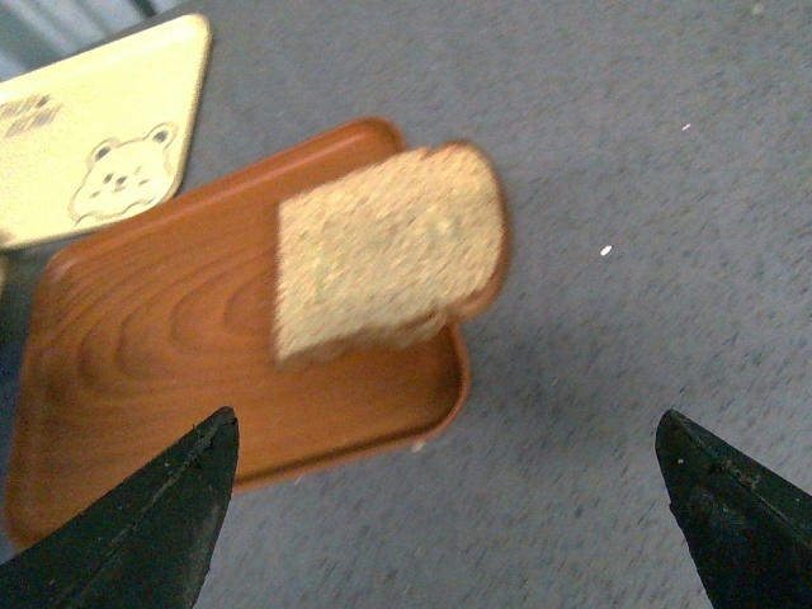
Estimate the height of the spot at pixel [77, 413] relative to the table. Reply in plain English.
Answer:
Its height is 0.0 cm.
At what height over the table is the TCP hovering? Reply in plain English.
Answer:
The drop is 15.6 cm.
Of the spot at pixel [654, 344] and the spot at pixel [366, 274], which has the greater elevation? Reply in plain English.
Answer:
The spot at pixel [366, 274] is higher.
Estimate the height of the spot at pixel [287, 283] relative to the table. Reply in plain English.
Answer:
Its height is 1.8 cm.
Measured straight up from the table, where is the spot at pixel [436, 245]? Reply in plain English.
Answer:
It's 3.2 cm up.
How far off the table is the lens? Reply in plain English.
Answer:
The camera is at 25.4 cm.
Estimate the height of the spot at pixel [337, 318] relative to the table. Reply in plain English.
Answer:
It's 2.3 cm up.
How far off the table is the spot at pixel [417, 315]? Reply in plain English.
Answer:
It's 3.0 cm up.
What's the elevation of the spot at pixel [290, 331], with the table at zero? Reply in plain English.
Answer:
It's 1.9 cm up.
